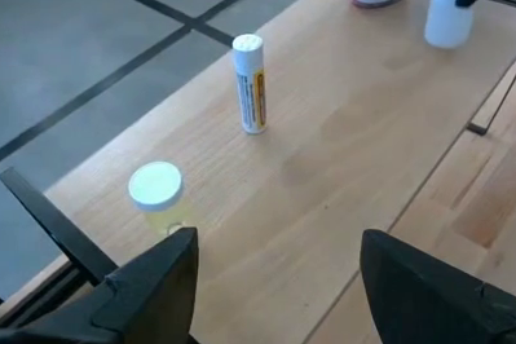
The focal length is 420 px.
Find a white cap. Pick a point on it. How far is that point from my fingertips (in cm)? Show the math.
Where the fingertips would meet: at (288, 249), depth ~ 11.0 cm
White cap: at (157, 186), depth ~ 20.6 cm
Ahead = object depth - fingertip depth = 20.6 - 11.0 = 9.6 cm
Right of the fingertips ~ -5.6 cm
Down from the fingertips ~ -1.4 cm
Total distance = sqrt(ahead**2 + right**2 + down**2) = sqrt(9.6**2 + (-5.6)**2 + (-1.4)**2) = 11.2 cm
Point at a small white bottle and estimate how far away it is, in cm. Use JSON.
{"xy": [449, 16], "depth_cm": 32.1}
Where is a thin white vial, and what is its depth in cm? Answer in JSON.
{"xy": [247, 80], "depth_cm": 26.5}
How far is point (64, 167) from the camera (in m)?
1.604
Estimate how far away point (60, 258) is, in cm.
41.1
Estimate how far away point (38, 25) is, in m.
2.253
